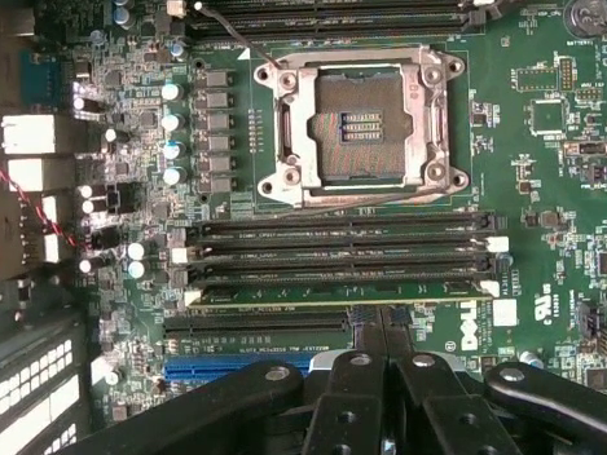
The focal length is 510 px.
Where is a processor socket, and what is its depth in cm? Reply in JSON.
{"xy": [359, 113], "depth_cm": 25.4}
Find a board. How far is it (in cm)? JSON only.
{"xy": [542, 91], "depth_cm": 25.6}
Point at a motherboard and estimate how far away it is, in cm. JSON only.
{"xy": [330, 145], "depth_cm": 25.4}
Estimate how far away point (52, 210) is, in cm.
24.4
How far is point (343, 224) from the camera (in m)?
0.26
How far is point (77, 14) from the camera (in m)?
0.26
